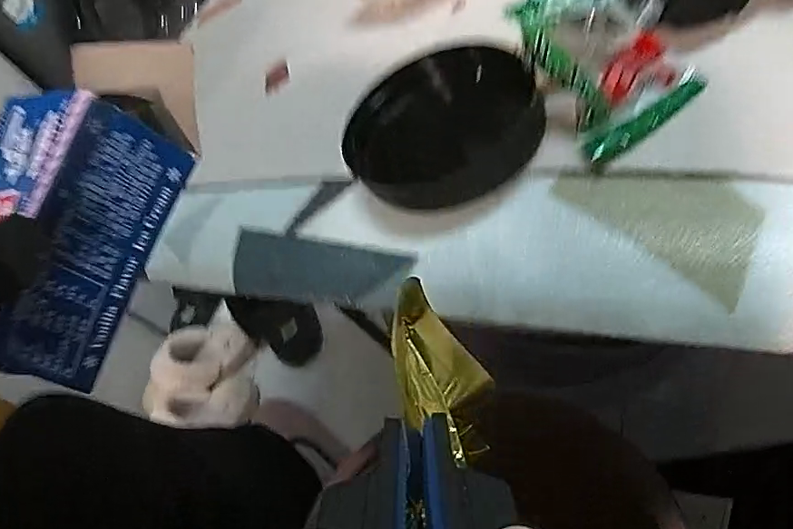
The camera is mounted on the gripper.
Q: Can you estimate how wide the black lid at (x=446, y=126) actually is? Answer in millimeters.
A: 90mm
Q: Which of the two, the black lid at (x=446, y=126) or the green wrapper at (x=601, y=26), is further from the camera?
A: The black lid
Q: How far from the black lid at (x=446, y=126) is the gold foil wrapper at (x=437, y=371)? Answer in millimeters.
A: 142mm
